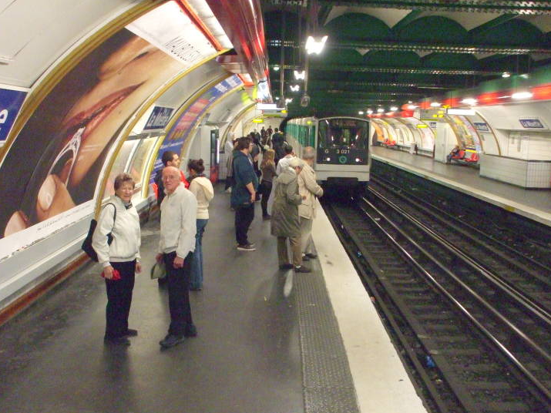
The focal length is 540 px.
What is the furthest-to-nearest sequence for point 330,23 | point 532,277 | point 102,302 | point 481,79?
point 481,79, point 330,23, point 532,277, point 102,302

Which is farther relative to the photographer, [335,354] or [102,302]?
[102,302]

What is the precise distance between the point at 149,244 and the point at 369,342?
14.6 feet

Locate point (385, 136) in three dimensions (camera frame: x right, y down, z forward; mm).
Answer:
(9546, -6047, 47200)

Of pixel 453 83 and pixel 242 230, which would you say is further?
pixel 453 83

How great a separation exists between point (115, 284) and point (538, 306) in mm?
6152

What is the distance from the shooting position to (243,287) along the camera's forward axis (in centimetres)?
625

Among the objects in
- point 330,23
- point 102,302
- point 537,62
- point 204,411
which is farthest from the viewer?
point 537,62

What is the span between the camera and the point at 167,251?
4.43 meters

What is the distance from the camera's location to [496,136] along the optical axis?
804 inches

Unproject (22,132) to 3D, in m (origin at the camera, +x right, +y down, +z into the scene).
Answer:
(-2.01, -0.59, 4.28)

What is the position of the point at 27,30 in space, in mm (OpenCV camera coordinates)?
(-1517, -1077, 3282)

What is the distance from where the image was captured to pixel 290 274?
6823mm

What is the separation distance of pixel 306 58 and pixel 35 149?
513 cm

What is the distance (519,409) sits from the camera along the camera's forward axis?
16.3 feet

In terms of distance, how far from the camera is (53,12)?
3328mm

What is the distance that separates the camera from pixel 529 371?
18.0 feet

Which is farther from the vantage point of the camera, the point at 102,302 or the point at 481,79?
the point at 481,79

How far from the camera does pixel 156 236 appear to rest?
8.78 meters

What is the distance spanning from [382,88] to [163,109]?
14.4 meters

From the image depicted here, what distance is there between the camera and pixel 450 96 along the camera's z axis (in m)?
21.6

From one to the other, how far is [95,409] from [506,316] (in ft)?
19.8

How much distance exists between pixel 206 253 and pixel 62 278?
2251mm
